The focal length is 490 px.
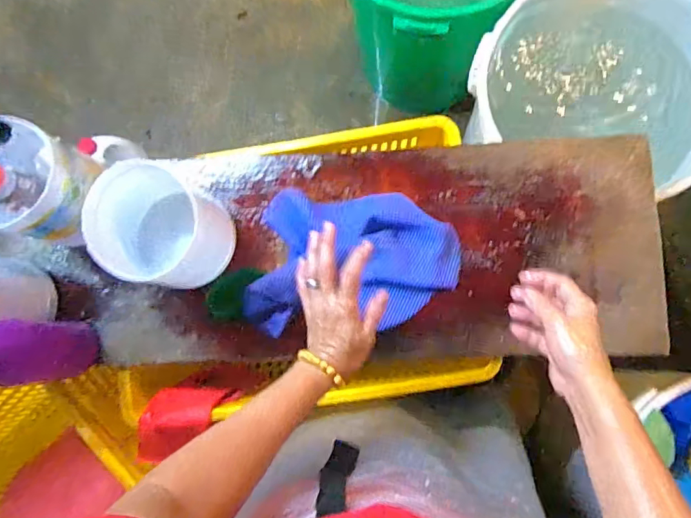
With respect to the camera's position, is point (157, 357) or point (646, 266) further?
point (157, 357)

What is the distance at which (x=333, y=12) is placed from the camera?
4.807ft

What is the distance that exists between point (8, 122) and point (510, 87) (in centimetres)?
83.3

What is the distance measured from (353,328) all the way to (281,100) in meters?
1.091

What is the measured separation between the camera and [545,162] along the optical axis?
0.743m

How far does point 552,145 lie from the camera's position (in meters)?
0.737

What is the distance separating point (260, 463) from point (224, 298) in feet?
1.184

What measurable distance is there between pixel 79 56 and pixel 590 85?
1414 millimetres

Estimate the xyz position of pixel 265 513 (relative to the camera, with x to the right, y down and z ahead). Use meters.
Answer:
(-0.080, 0.253, 0.488)

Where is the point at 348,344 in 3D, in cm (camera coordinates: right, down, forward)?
(0.3, 9.5, 54.3)

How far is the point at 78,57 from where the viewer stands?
1.490 metres

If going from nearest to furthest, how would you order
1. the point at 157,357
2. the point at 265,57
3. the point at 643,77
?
the point at 157,357
the point at 643,77
the point at 265,57

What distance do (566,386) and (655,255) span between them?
358mm

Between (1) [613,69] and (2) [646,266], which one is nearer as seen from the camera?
(2) [646,266]

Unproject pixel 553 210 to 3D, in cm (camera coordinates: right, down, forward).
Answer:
(30.5, -7.1, 72.5)

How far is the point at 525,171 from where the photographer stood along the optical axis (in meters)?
0.748

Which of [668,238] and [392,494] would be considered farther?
[668,238]

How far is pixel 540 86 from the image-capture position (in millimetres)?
966

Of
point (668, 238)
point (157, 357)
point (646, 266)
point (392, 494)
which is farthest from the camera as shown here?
point (668, 238)

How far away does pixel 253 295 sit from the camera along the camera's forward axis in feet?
2.314

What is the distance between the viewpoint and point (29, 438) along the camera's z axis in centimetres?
114.2

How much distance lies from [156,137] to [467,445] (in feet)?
3.990

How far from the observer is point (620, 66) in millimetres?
935
